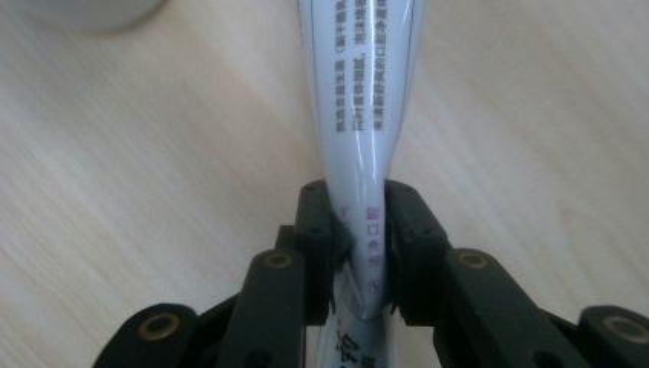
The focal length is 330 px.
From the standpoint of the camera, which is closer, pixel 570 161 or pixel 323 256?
pixel 323 256

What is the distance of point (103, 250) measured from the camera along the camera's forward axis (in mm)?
138

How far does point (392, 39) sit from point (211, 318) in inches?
2.82

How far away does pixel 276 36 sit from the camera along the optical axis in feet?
0.434

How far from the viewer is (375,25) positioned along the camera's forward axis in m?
0.075

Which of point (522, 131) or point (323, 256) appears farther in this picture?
point (522, 131)

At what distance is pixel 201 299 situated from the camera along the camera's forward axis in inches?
5.56

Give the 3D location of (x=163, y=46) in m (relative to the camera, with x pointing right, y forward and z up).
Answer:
(-0.064, 0.132, 0.055)

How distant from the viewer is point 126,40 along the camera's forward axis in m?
0.131

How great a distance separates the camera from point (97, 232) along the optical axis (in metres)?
0.138

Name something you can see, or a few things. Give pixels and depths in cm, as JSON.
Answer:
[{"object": "tube", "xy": [365, 92], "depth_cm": 7.9}]

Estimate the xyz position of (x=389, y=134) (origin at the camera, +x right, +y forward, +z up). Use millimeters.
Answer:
(16, 82, 12)

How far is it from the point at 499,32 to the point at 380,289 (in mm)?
115

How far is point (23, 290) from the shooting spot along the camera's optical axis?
13.9 centimetres

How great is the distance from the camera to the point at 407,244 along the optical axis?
75 millimetres

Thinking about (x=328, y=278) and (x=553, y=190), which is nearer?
(x=328, y=278)

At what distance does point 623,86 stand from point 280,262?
159 millimetres

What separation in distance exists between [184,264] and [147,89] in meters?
0.073
